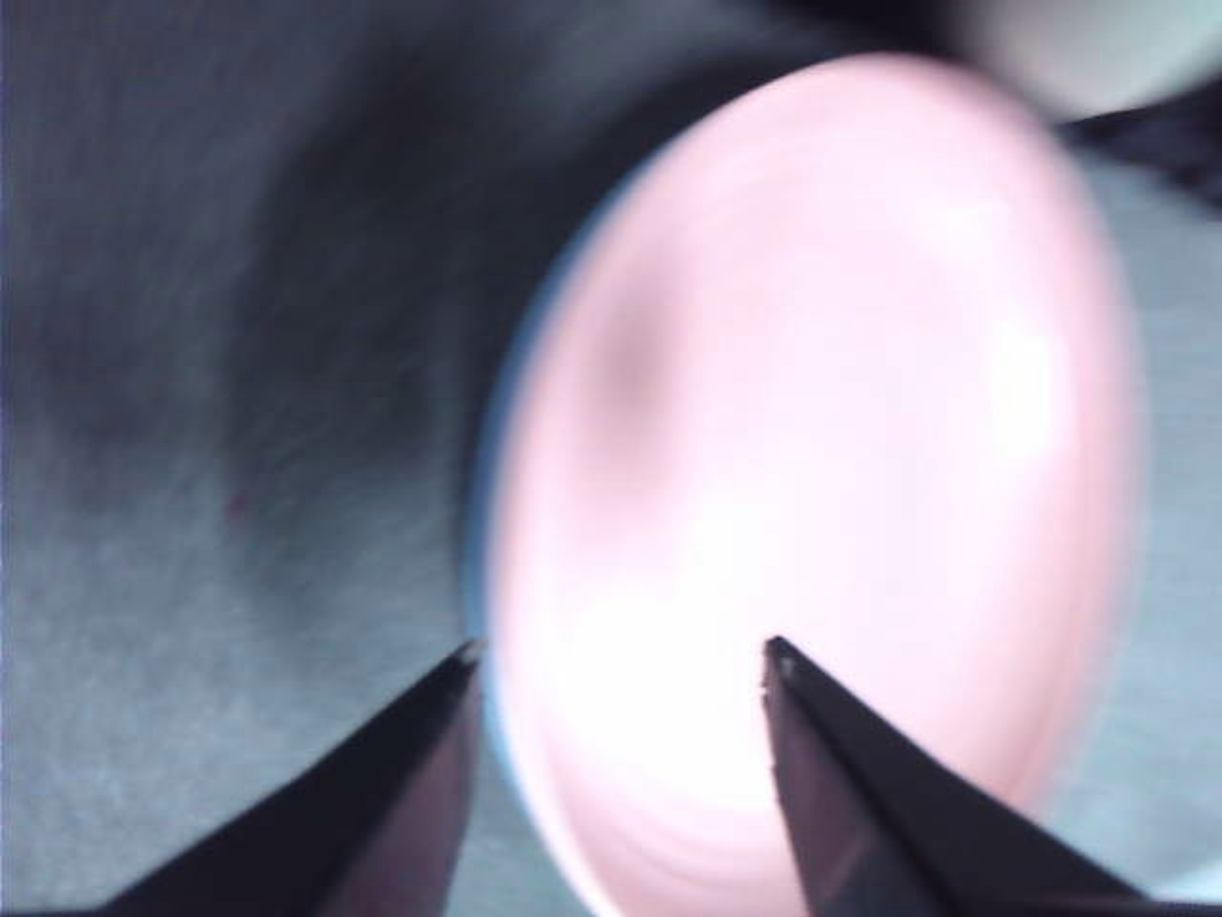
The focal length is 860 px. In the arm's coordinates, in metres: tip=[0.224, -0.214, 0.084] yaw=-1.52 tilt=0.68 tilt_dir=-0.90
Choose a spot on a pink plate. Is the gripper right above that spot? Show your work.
Pink plate: at (812, 480)
Spot straight below the gripper: (451, 607)
Offset right in the image ≈ 0.093 m
Offset up in the image ≈ 0.025 m
Image right, in the arm's axes = (cos(yaw), sin(yaw)) = (cos(-1.52), sin(-1.52)) = (0.051, -0.999)
Image up, in the arm's axes = (-sin(yaw), cos(yaw)) = (0.999, 0.051)
Move = offset right · image right + offset up · image up = 0.093 · (0.051, -0.999) + 0.025 · (0.999, 0.051) = (0.030, -0.092) m
Target = tip + move = (0.224, -0.214) + (0.030, -0.092) = (0.254, -0.306) m
Length of the move = √(0.030² + (-0.092)²) = 0.097 m
Lined up (within 0.02 m)? 0.097 ≥ 0.02, so no
